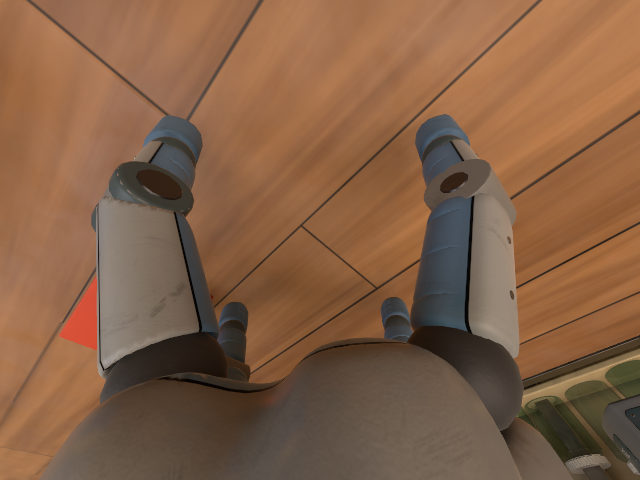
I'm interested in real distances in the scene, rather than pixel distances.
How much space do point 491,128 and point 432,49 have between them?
63 millimetres

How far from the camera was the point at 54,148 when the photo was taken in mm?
147

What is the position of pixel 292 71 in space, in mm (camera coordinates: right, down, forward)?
(-16, -96, 129)

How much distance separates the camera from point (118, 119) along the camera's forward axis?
0.458 feet

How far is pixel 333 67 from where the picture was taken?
0.129 metres

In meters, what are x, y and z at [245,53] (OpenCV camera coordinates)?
(-0.041, -0.102, 0.124)

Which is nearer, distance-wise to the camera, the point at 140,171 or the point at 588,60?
the point at 140,171

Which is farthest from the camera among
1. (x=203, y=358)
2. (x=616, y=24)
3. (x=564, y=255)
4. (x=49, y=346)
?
(x=49, y=346)

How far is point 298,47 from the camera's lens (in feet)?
0.405

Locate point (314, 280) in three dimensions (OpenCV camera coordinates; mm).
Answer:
(-5, 38, 213)

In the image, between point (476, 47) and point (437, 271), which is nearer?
point (437, 271)

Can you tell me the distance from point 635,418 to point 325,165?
2.025 feet

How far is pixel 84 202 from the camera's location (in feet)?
0.548

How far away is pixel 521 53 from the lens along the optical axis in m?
0.127

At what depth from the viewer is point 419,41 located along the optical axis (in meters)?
0.123

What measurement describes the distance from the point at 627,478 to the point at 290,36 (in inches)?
69.40

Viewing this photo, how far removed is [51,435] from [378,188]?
649mm

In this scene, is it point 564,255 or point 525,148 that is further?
point 564,255

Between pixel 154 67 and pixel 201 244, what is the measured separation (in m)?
0.118

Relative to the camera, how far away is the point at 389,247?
0.639 ft

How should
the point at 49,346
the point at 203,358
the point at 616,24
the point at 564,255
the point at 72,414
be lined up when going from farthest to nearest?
the point at 72,414 → the point at 49,346 → the point at 564,255 → the point at 616,24 → the point at 203,358

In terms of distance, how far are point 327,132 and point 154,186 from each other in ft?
0.359

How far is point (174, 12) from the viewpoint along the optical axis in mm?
115
